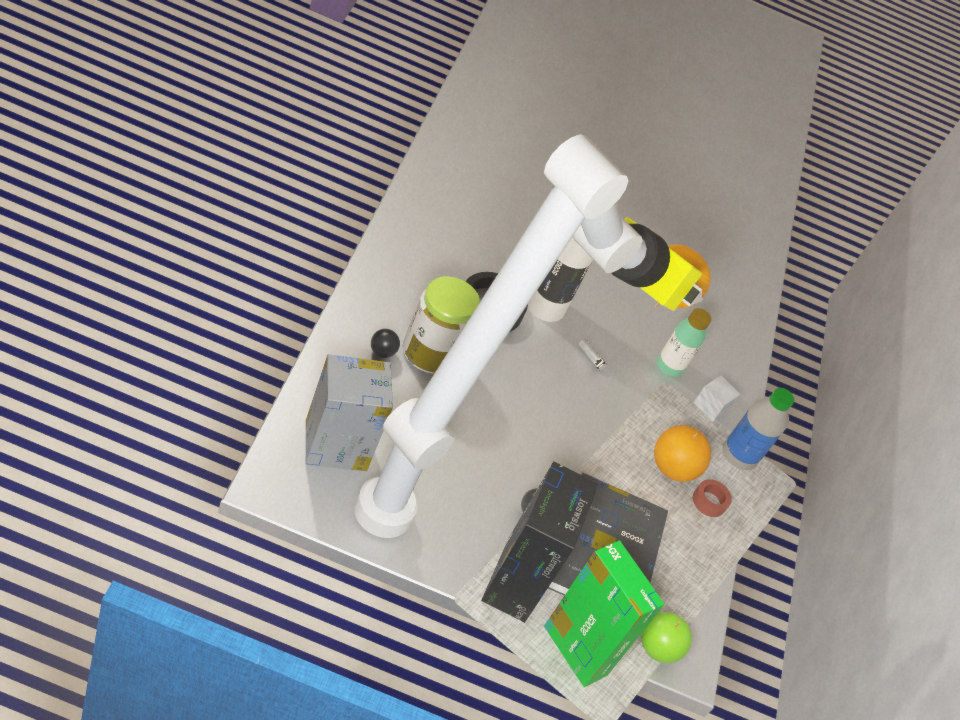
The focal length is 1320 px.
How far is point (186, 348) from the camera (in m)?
2.493
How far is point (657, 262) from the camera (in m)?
1.540
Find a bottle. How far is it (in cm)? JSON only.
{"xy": [684, 343], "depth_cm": 188.1}
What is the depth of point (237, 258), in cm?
267.7
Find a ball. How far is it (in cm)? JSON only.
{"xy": [385, 343], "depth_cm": 175.8}
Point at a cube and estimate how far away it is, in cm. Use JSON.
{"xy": [716, 398], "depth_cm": 187.3}
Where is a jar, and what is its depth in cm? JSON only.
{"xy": [438, 321], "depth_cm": 171.8}
